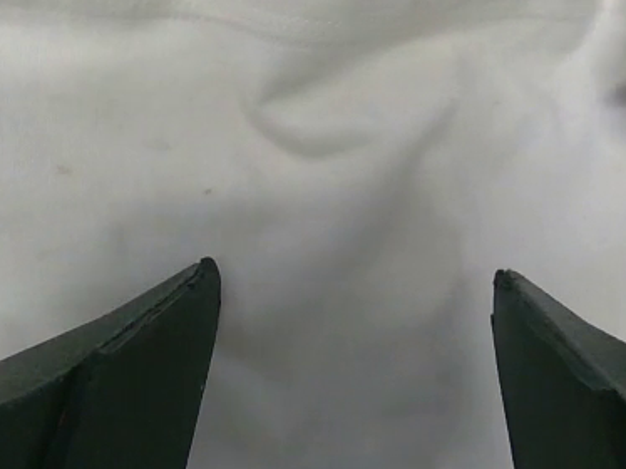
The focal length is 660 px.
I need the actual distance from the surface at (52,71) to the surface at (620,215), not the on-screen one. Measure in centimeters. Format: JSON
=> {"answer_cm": 16.5}
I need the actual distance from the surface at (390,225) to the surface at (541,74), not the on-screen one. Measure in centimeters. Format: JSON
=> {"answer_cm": 6.8}
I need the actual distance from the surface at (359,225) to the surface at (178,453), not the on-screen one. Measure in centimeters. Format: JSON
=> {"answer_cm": 7.1}
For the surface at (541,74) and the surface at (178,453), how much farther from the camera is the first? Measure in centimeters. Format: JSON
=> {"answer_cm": 6.2}
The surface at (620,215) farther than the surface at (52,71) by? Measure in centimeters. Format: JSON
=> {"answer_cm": 5.6}
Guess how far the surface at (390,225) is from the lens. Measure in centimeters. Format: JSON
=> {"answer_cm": 17.3}
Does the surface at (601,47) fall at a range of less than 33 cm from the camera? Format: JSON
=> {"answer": true}
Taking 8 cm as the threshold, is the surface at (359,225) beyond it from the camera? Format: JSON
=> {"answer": true}
